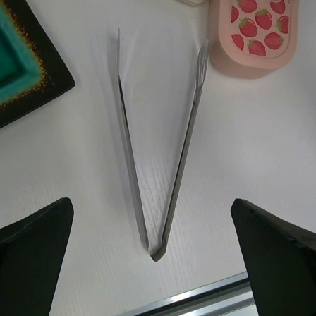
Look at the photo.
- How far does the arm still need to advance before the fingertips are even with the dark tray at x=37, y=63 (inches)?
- approx. 8.2 in
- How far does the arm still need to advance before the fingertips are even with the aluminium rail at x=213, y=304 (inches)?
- approx. 0.7 in
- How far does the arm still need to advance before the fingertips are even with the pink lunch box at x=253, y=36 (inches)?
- approx. 9.9 in
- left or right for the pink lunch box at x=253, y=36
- right
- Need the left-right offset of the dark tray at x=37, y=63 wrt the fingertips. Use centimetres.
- 13.4 cm to the left
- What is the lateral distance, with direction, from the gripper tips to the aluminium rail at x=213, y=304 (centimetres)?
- 7.4 cm to the right
